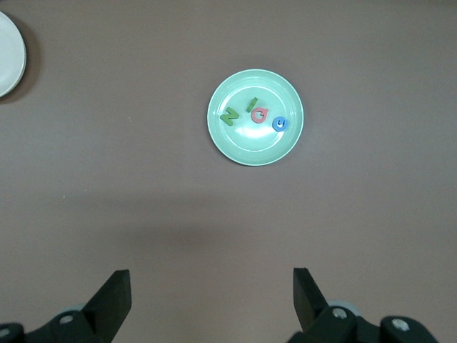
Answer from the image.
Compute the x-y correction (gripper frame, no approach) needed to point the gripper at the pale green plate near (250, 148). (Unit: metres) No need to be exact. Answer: The in-plane displacement from the gripper axis to the pale green plate near (250, 148) amounts to 0.06 m right and 0.06 m up.
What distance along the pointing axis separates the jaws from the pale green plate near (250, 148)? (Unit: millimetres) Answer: Depth-wise, along the approach, the pale green plate near (250, 148) lies in front of the fingers by 433 mm.
